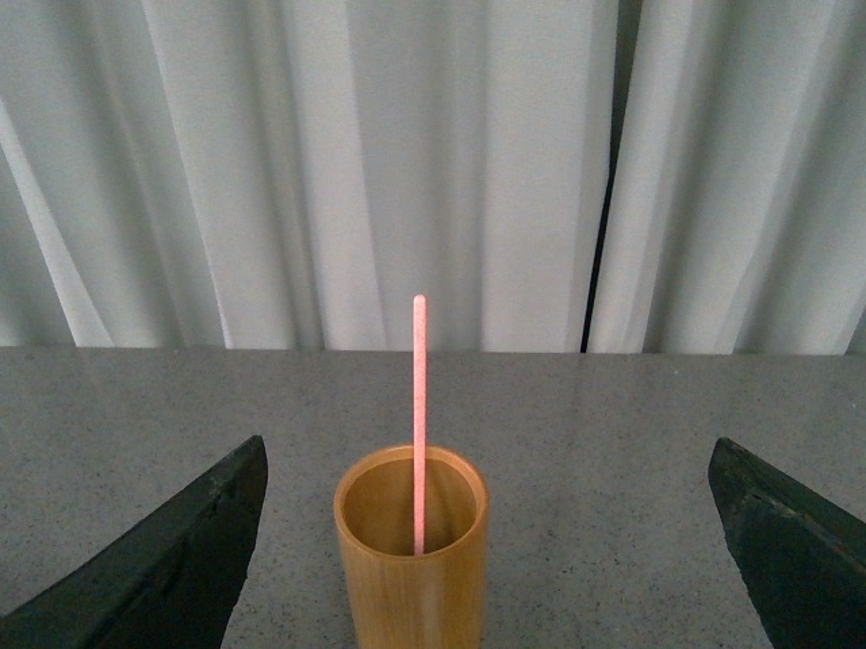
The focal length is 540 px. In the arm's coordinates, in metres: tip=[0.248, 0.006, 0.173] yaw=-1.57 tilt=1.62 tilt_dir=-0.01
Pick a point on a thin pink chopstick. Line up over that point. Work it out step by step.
Thin pink chopstick: pixel (420, 304)
Going straight down, the gripper lands: below the image
Gap right in the image ≈ -0.016 m
Gap up in the image ≈ 0.191 m
Image right, in the arm's axes = (cos(yaw), sin(yaw)) = (cos(-1.57), sin(-1.57)) = (0.001, -1.000)
Image up, in the arm's axes = (-sin(yaw), cos(yaw)) = (1.000, 0.001)
Move = gap right * image right + gap up * image up = -0.016 * (0.001, -1.000) + 0.191 * (1.000, 0.001) = (0.191, 0.016) m
New position = tip + move = (0.248, 0.006) + (0.191, 0.016) = (0.439, 0.022) m
Distance to move = sqrt(0.191^2 + 0.016^2) = 0.192 m
Lined up to begin with (within 0.02 m)? 0.192 >= 0.02, so no
